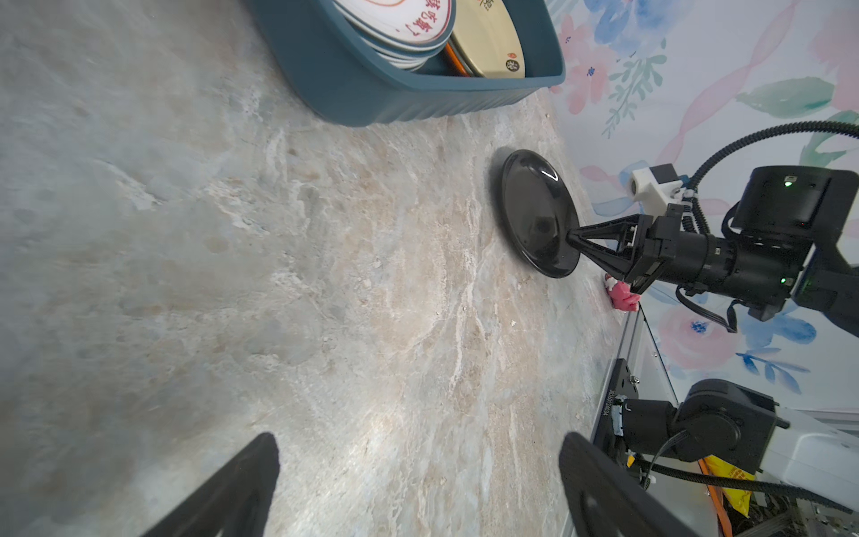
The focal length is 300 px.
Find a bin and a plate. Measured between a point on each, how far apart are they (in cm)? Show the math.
Bin: pixel (372, 92), depth ≈ 16.6 cm
Plate: pixel (534, 213), depth ≈ 38.1 cm
Gap across the image ≈ 17.1 cm
Depth gap = 38.1 − 16.6 = 21.5 cm
Distance = √(gap across the image² + depth gap²) = √(17.1² + 21.5²) = 27.5 cm
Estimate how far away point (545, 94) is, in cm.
50.3
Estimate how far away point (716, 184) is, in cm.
48.6
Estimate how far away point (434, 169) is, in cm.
27.3
